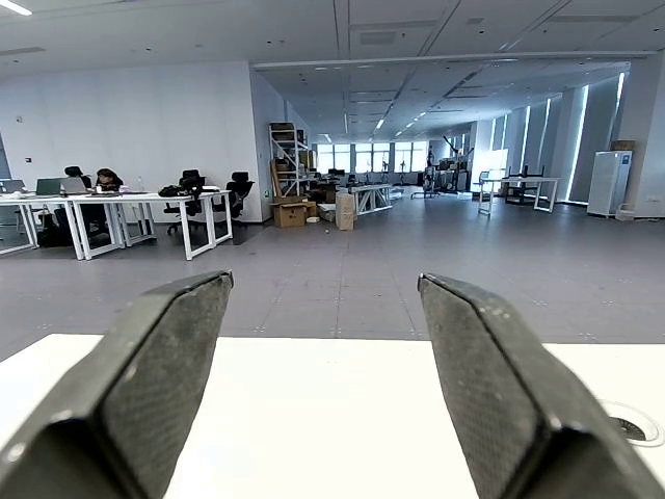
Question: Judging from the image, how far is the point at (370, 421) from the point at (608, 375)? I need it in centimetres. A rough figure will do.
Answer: roughly 28 cm

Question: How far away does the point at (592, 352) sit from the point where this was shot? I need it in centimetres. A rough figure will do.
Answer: roughly 39 cm

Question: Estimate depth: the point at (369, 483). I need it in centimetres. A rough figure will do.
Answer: roughly 24 cm

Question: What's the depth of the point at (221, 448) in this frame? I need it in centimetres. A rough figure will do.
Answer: roughly 27 cm

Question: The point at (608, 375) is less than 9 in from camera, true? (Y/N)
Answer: N

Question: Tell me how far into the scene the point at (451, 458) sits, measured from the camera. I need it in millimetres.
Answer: roughly 258 mm

